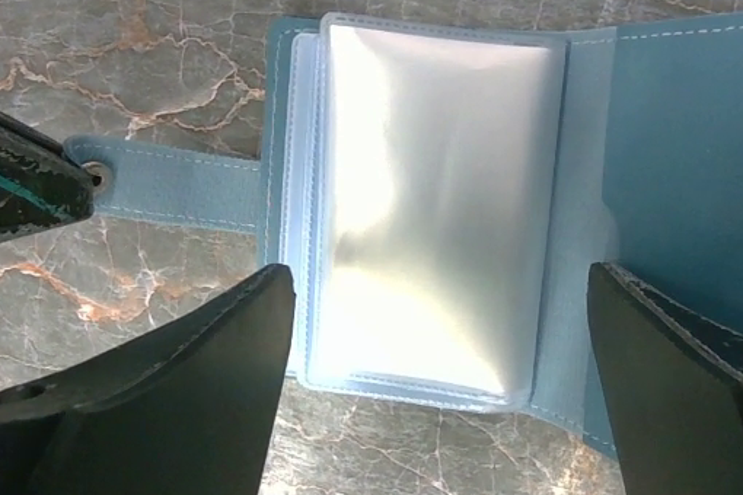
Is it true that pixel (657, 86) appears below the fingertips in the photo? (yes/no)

No.

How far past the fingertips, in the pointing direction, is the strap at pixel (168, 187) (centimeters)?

3.8

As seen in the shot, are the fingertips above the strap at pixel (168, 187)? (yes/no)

No.

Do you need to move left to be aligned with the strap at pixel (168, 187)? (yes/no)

Yes.

